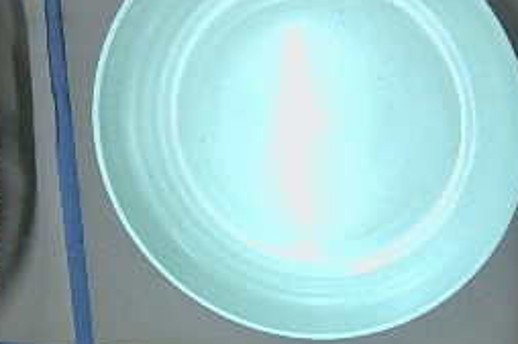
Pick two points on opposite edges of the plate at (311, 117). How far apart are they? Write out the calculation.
True span ~ 19.6 cm
Opposite edges: (113, 23), (509, 220)
Span in pixels = sqrt((509 - 113)**2 + (220 - 23)**2) = 442 px
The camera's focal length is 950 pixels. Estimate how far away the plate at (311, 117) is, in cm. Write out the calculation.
Distance from the camera = focal length * true span / span in pixels = 950 * 19.6 / 442 = 42.1 cm
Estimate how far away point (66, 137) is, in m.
0.466
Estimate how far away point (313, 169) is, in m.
0.447
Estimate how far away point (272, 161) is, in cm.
44.8
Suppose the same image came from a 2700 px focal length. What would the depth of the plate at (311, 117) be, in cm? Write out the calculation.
Distance from the camera = focal length * true span / span in pixels = 2700 * 19.6 / 442 = 119.7 cm
